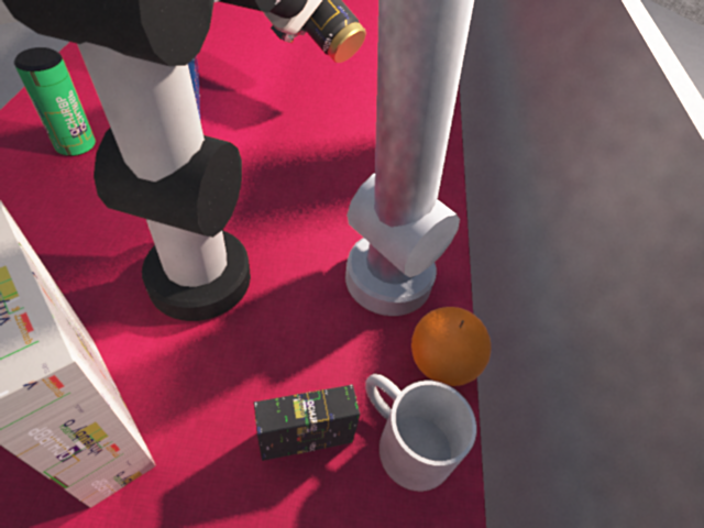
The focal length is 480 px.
The box at (306, 421) — depth (mm)? -> 396 mm.
The mug at (424, 430) — depth (mm)? -> 469 mm.
The can at (55, 100) — depth (mm)? -> 607 mm.
The jar at (334, 30) — depth (mm)? -> 662 mm.
